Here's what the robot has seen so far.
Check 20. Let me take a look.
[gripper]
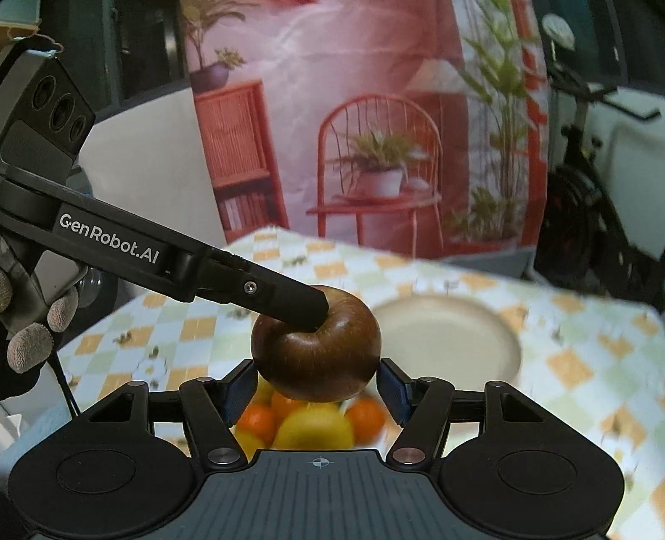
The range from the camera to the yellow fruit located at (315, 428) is 216 millimeters.
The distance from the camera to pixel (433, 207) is 1036 millimeters.
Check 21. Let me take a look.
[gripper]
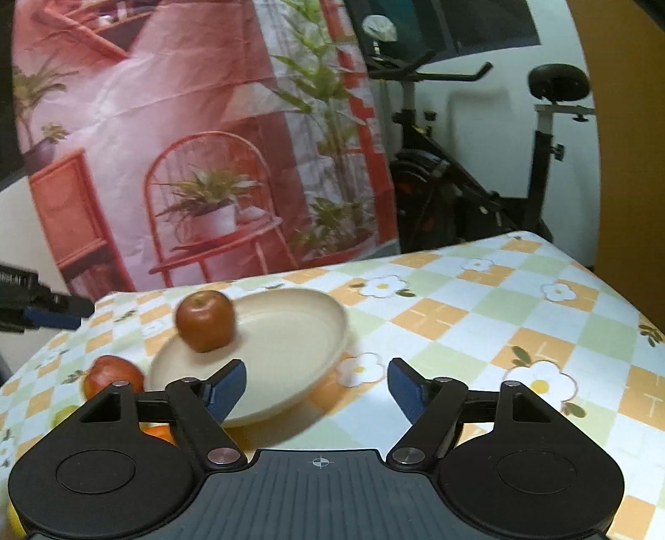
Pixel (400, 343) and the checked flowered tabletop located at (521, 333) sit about 107 millimeters from each other.
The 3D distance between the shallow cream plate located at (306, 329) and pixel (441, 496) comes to 264 millimeters.
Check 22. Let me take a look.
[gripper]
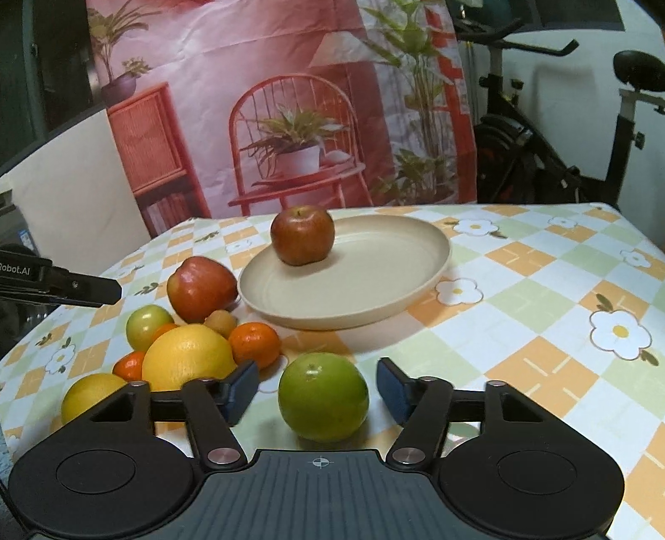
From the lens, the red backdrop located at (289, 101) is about 858 millimeters away.
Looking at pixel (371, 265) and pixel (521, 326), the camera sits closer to pixel (521, 326).
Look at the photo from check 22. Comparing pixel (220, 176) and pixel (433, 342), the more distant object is pixel (220, 176).
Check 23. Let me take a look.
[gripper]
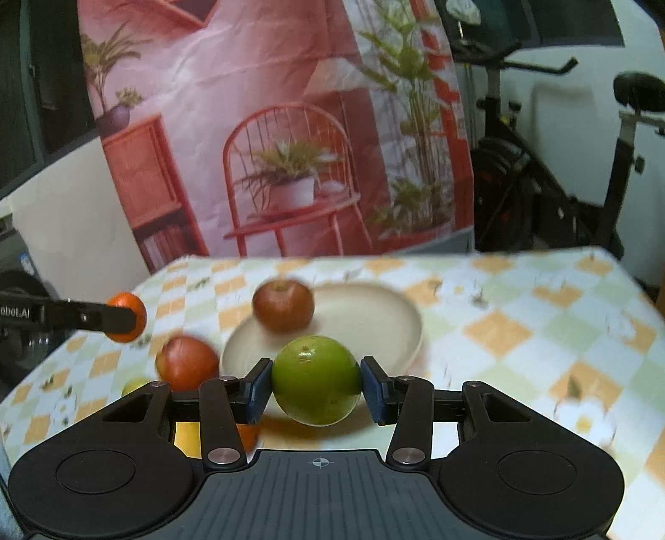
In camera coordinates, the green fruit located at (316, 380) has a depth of 116 millimeters.
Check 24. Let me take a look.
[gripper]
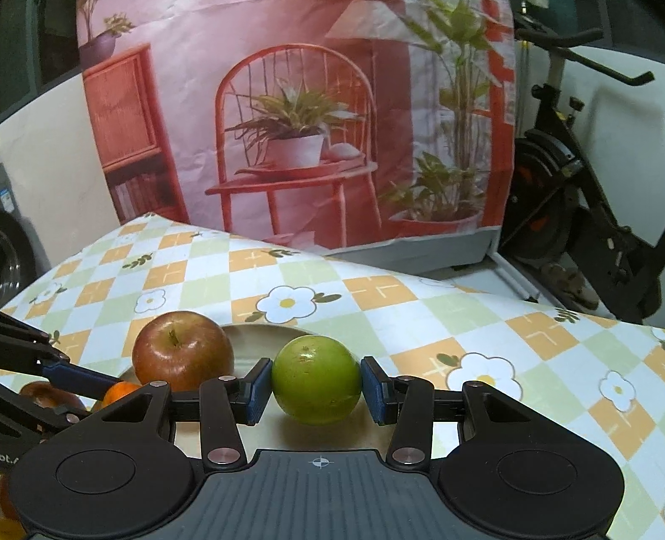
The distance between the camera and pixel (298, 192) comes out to 825 millimeters.
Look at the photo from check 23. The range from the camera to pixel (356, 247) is 1103 millimeters.
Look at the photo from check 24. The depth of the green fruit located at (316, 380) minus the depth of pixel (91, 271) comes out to -255 millimeters.
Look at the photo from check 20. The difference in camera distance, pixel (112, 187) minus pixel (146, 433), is 1029 millimeters.
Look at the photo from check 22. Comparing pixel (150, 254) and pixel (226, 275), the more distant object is pixel (150, 254).
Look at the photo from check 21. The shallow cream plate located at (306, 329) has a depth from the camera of 301 millimeters.
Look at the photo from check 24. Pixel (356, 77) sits 696 millimeters from the camera.
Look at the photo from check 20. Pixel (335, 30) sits 730 millimeters from the camera.
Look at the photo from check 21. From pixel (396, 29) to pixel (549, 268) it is 1722 millimeters.
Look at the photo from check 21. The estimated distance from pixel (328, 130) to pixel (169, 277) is 741 millimeters.
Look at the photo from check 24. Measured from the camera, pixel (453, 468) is 49 millimeters away.
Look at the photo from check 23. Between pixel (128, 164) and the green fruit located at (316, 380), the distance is 940 millimeters.
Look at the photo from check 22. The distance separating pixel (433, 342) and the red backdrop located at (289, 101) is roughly 891 millimeters.
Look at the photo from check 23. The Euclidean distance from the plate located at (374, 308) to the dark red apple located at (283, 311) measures 97 millimeters.
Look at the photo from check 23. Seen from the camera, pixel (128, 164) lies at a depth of 749 millimeters.
